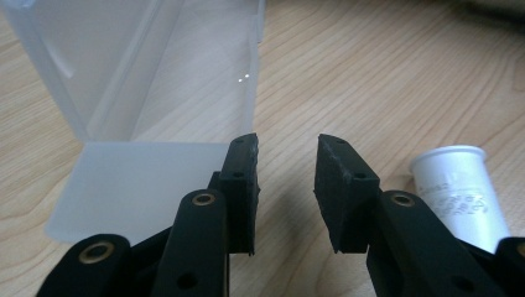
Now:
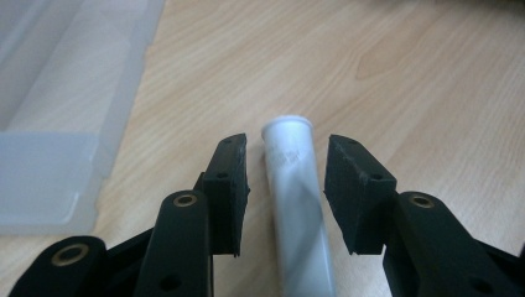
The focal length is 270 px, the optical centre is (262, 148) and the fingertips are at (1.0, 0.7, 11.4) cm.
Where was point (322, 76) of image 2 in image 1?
[466, 86]
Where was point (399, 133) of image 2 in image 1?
out of view
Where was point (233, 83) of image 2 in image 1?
[353, 96]
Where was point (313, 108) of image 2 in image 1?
[462, 128]
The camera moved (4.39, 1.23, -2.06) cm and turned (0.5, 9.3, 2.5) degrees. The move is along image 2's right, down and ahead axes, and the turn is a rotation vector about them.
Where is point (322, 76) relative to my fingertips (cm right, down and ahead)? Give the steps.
Match in image 1: (466, 86)
Lens distortion: small
Corrected for the turn = (466, 86) rotated by (-0.5, -9.3, -2.5) degrees = (401, 87)
Disparity in x = 401 - 322 = 79 px
Pixels from centre = 401 - 262 = 139 px
Depth = (focal length * move right - pixels from centre * move ahead) / disparity = (270 * 4.39 - 139 * (-2.06)) / 79 = (1185.3 - (-286.34)) / 79 = 1471.64 / 79 = 18.6 cm
Right of the camera = (x - centre x) * depth / focal length = (322 - 262) * 18.6 / 270 = 4.1 cm
Down from the camera = (y - centre y) * depth / focal length = (76 - 148) * 18.6 / 270 = -5.0 cm
Offset = (right, down, depth) - fingertips = (4.1, -5.0, 18.6) - (1.0, 0.7, 11.4) = (3.1, -5.7, 7.2) cm
Would closing now pinch that exact spot? no
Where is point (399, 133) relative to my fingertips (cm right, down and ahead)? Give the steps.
Match in image 1: out of view, so can't triangulate
Estimated depth: about 15.9 cm
Right of the camera = (x - centre x) * depth / focal length = (399 - 262) * 15.9 / 270 = 8.1 cm
Down from the camera = (y - centre y) * depth / focal length = (133 - 148) * 15.9 / 270 = -0.9 cm
Offset = (right, down, depth) - fingertips = (8.1, -0.9, 15.9) - (1.0, 0.7, 11.4) = (7.1, -1.6, 4.5) cm
Would closing now pinch that exact spot? no
